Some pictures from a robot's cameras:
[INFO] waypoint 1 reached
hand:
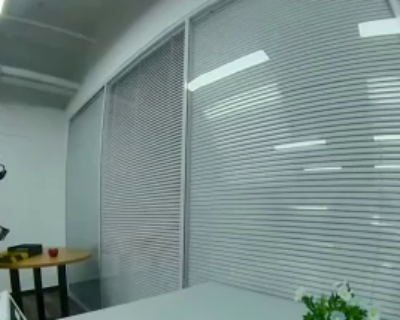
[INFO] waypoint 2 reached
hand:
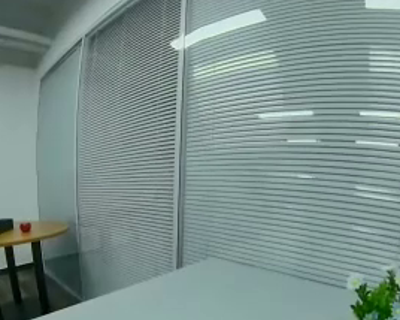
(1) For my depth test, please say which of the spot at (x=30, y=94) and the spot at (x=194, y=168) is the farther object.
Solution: The spot at (x=30, y=94)
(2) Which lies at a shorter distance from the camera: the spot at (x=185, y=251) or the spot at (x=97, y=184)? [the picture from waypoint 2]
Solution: The spot at (x=185, y=251)
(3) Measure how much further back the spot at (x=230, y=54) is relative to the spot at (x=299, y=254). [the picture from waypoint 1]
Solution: 0.50 m
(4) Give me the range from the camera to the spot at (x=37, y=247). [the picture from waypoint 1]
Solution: 1.63 m
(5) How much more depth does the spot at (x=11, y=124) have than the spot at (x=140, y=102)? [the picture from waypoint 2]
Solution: 0.97 m
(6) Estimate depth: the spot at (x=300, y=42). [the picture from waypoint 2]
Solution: 0.92 m
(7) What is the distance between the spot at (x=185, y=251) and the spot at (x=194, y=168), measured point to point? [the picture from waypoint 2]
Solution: 0.43 m
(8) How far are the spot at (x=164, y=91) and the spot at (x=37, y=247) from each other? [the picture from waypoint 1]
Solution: 1.69 m
